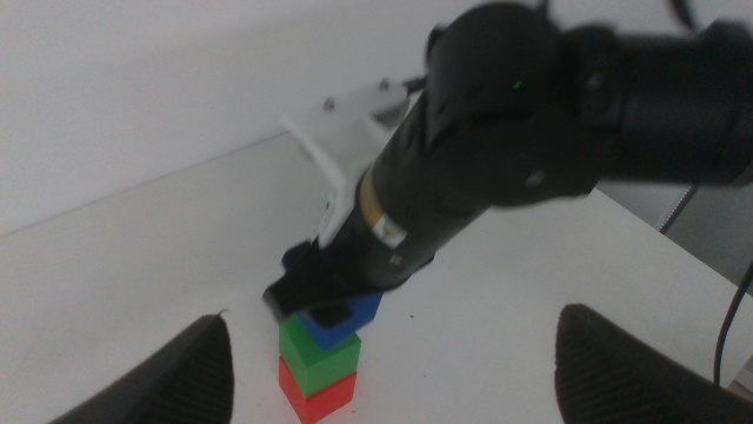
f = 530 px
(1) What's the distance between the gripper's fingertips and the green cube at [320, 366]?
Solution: That's about 31.1cm.
